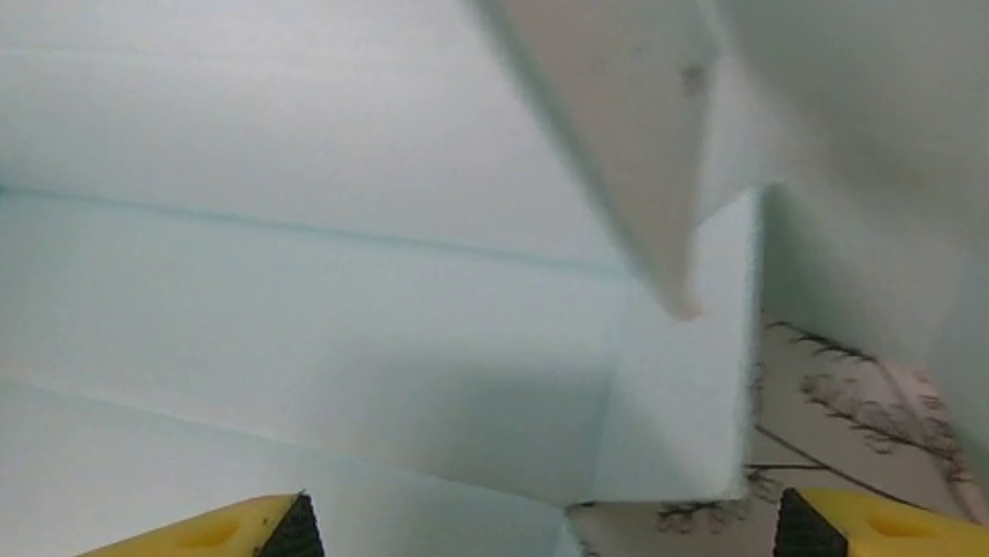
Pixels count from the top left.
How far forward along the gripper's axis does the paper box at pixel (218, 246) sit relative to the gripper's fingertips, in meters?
0.079
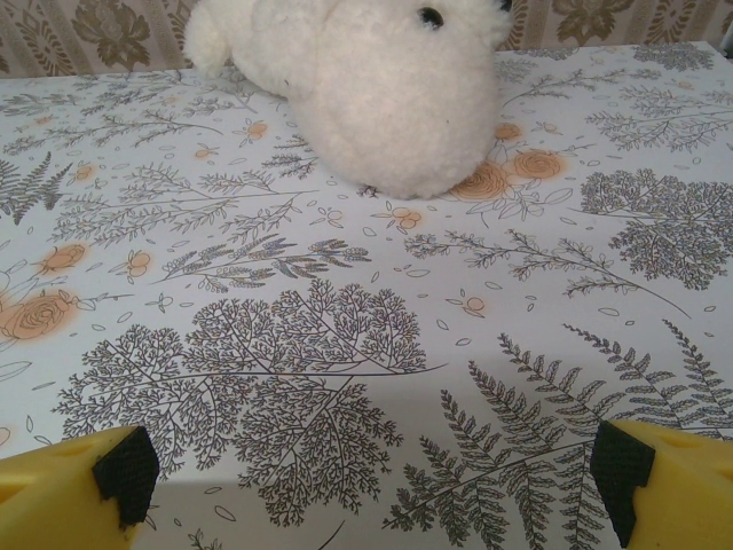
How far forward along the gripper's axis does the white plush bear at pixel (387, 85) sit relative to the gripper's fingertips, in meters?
0.145
